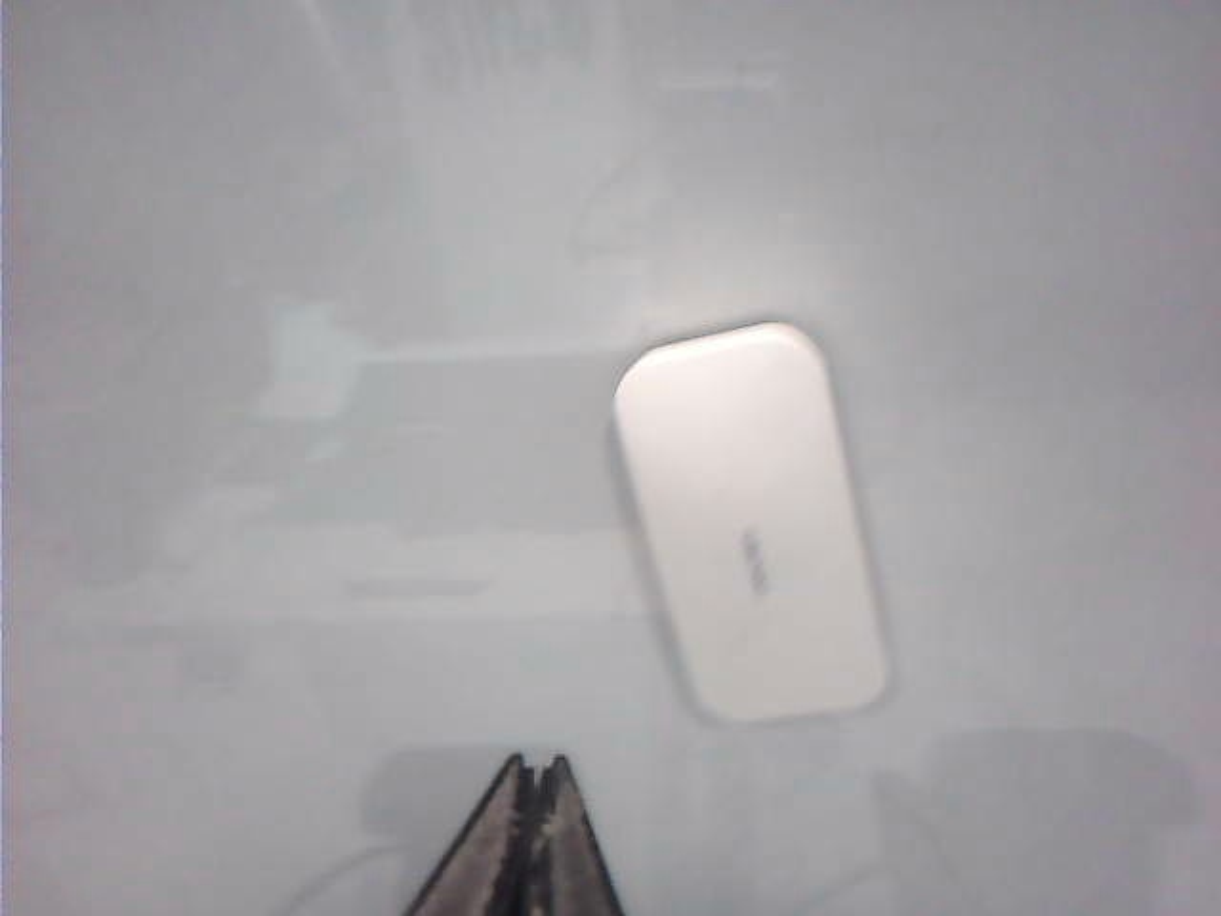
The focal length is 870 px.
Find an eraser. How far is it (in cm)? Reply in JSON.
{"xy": [752, 520], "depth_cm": 26.1}
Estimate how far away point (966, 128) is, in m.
0.227
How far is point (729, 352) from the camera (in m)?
0.244
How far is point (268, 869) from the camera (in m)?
0.346
